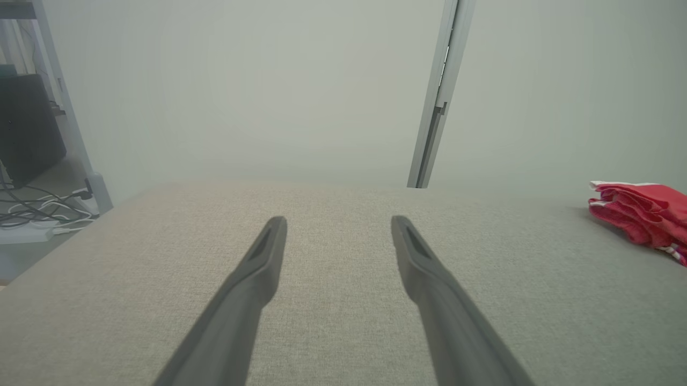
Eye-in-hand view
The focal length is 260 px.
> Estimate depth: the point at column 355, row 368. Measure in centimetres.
19.6 centimetres
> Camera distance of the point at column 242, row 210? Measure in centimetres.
37.4 centimetres
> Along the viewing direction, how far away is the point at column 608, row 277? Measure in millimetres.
300 millimetres
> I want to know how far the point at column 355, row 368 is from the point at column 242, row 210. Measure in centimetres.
26.0 centimetres
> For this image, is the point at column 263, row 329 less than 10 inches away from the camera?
yes
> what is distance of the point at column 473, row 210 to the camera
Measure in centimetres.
42.4 centimetres
